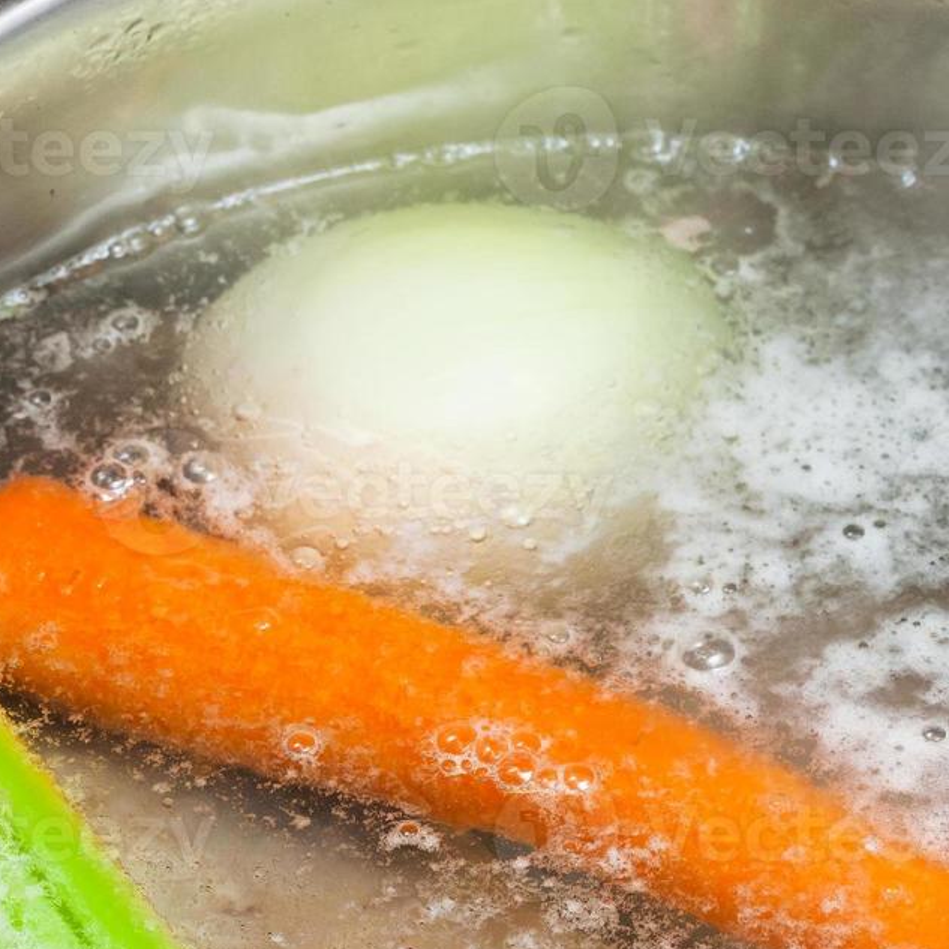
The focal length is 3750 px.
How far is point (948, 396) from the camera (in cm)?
52.2
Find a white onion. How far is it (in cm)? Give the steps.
Location: (453, 363)
Edges: (189, 393), (721, 333)
Span in the image = √((721 − 189)² + (393 − 333)²) = 535 px
Physical span ≈ 7.5 cm
Distance = focal length × physical span / span in the image = 3750 × 7.5 / 535 = 52.6 cm
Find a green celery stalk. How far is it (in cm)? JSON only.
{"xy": [48, 873], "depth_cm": 45.5}
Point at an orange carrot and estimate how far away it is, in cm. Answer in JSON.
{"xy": [520, 763], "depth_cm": 47.2}
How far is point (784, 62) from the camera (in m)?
0.55
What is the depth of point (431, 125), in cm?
55.9
